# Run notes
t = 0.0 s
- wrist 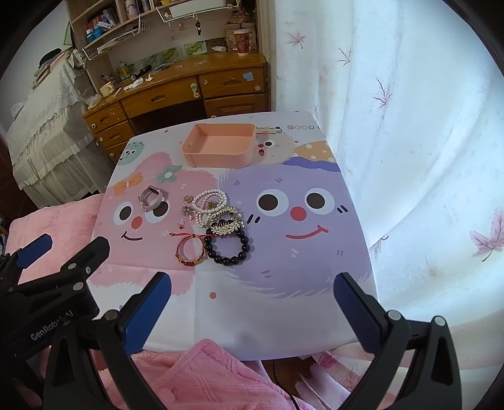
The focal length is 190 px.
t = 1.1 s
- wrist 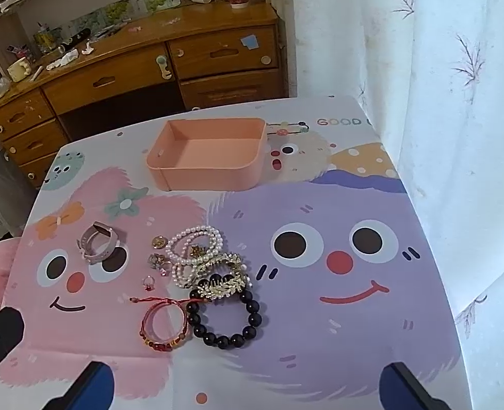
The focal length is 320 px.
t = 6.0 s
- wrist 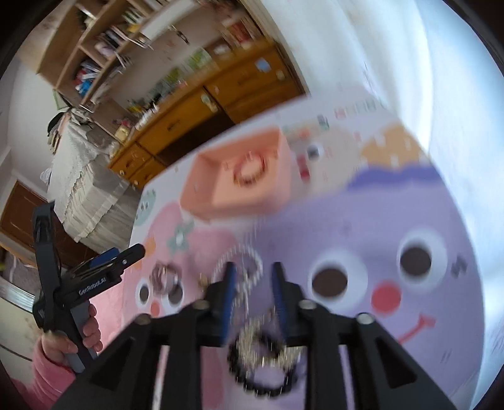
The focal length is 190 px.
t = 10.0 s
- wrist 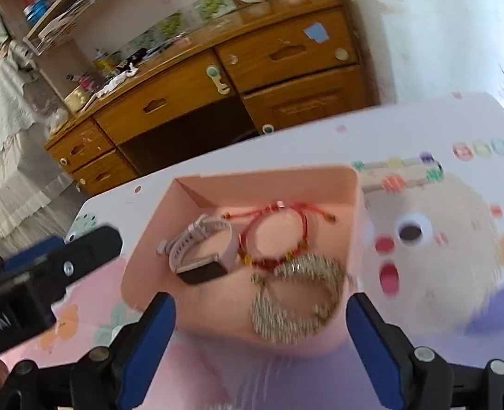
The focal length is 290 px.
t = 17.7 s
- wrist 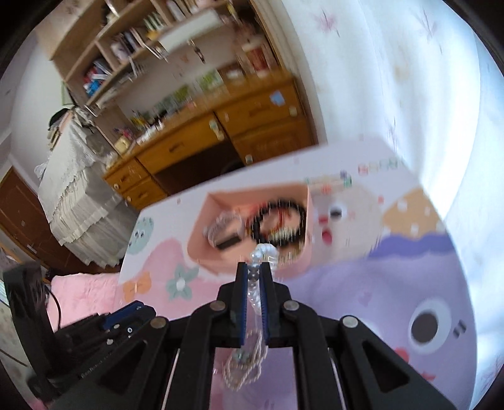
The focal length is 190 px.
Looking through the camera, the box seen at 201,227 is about 0.311m away.
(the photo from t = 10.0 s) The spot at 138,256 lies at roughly 0.229m from the camera.
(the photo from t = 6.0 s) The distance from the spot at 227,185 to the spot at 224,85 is 0.588m.
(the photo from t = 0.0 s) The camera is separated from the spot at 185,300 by 0.312m.
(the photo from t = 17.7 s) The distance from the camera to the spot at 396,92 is 0.177m.
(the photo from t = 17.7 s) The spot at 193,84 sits 0.996m from the camera.
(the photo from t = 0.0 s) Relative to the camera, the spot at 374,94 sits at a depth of 0.207m.
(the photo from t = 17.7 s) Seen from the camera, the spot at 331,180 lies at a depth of 0.305m.
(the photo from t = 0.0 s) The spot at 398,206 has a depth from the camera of 0.231m.
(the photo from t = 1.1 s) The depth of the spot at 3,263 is 0.616m.
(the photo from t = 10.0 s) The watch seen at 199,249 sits 0.261m from the camera.
